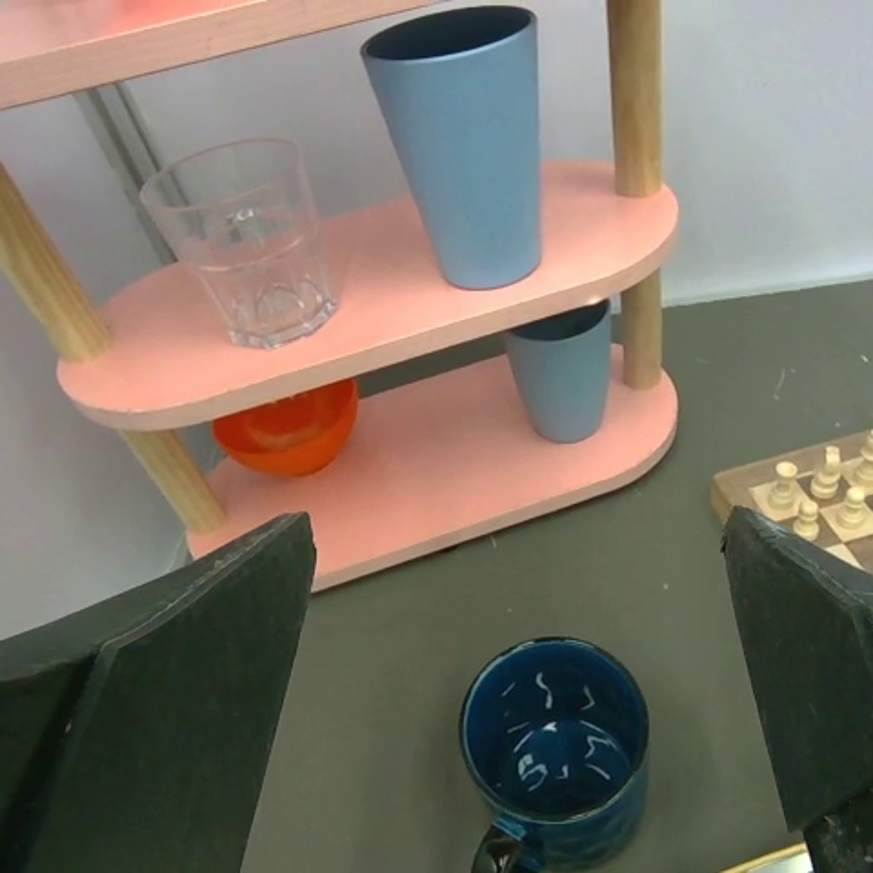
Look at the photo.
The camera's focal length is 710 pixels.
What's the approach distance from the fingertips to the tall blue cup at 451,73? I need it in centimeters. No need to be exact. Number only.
25
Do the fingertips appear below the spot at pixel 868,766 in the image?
no
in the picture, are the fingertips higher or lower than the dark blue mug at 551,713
higher
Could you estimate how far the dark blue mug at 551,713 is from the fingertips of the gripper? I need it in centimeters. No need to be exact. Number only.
27
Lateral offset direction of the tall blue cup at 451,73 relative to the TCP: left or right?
left
